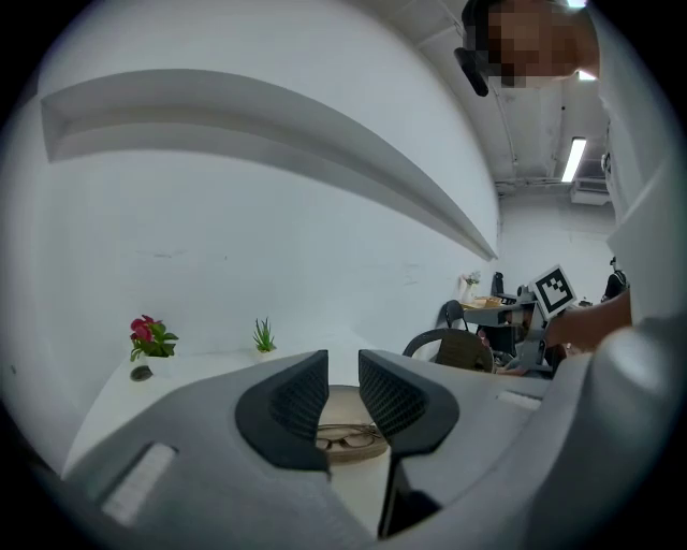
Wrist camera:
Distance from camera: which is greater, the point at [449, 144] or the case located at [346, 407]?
point at [449, 144]
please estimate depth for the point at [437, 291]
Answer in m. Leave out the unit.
1.19
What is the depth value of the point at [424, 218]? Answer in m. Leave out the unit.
0.95
